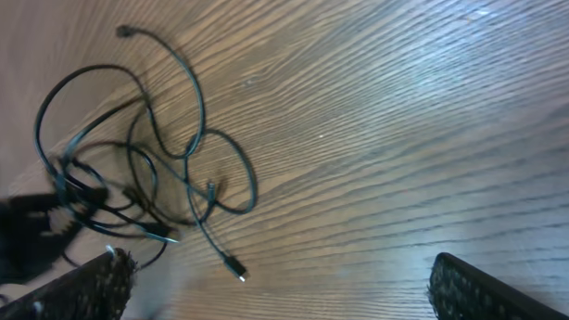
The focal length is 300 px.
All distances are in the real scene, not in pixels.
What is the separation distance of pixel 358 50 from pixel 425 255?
0.15 metres

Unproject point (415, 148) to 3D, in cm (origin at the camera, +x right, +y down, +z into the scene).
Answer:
(8.7, -0.7, 19.9)

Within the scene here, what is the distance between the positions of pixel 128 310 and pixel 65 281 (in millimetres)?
586

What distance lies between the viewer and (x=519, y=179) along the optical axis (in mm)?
171

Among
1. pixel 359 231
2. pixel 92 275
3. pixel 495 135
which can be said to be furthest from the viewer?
pixel 359 231

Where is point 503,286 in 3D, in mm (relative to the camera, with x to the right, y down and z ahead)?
(52, 30, 71)

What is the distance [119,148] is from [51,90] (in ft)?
0.67

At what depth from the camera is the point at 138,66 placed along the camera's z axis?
0.35m

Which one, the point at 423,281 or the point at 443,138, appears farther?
the point at 423,281

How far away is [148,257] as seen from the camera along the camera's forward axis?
1.480 feet

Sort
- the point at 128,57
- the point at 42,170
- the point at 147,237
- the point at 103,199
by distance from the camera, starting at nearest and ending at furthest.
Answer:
the point at 103,199 → the point at 128,57 → the point at 147,237 → the point at 42,170

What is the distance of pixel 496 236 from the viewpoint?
0.608 ft

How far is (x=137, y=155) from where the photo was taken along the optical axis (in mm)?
397

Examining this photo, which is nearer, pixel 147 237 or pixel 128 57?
pixel 128 57

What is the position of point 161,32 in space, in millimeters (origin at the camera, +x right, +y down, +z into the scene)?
(-128, -133, 311)

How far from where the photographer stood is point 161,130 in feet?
1.16

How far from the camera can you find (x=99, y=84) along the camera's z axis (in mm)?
408

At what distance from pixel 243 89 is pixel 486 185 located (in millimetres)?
199

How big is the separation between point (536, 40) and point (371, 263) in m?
0.18

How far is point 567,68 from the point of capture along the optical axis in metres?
0.15

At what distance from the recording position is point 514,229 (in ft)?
0.59

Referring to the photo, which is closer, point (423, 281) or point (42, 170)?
point (423, 281)

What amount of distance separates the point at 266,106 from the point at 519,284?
21.6cm
